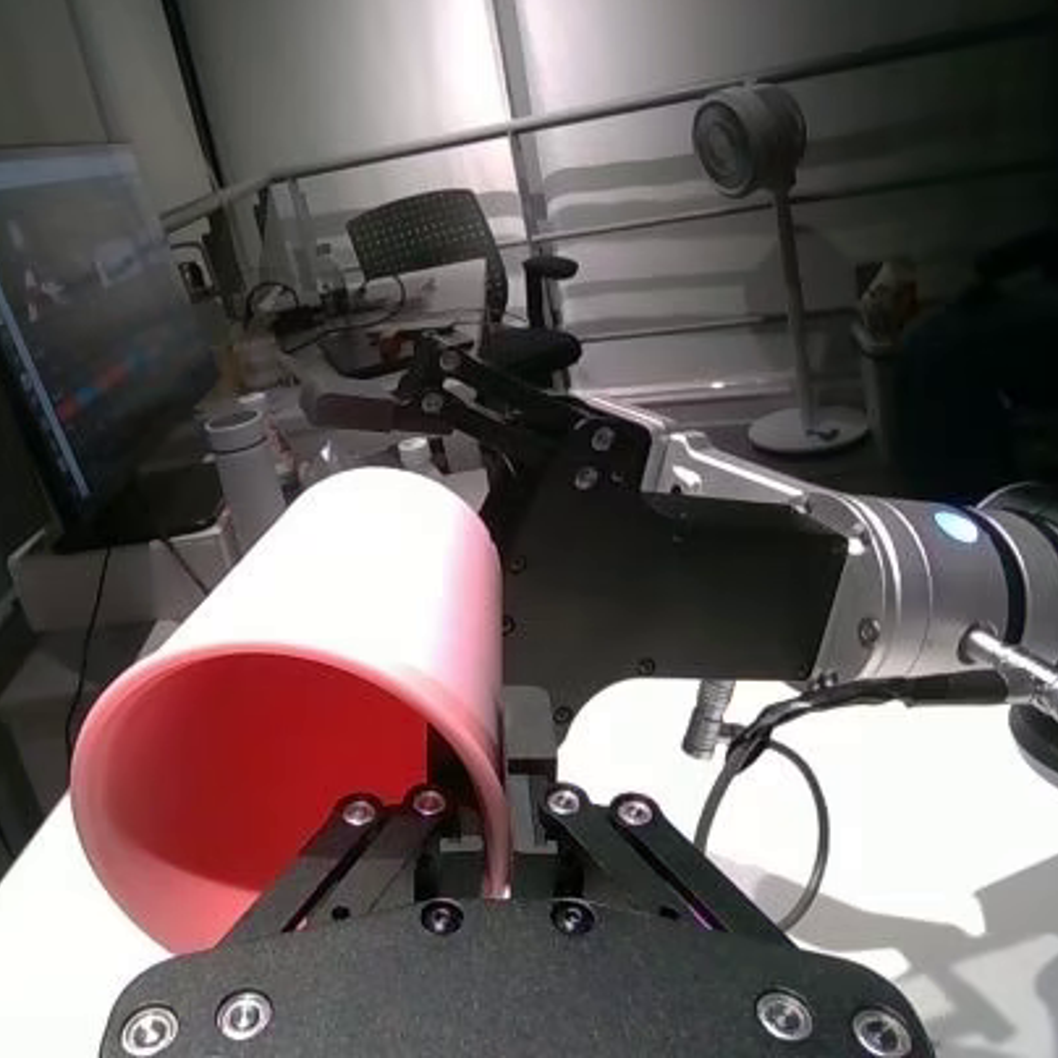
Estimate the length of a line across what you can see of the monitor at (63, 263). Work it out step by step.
True size ≈ 34.7 cm
Edges: (14, 150), (144, 451)
Size in the image = √((144 − 14)² + (451 − 150)²) = 328 px
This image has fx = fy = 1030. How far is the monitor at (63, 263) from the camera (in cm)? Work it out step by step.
Depth = focal length × true size / size in the image = 1030 × 34.7 / 328 = 109.0 cm
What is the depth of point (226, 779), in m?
0.188
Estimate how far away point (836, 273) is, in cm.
302.1
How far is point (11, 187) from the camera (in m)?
1.026
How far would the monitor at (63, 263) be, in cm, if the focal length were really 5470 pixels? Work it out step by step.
Depth = focal length × true size / size in the image = 5470 × 34.7 / 328 = 578.7 cm
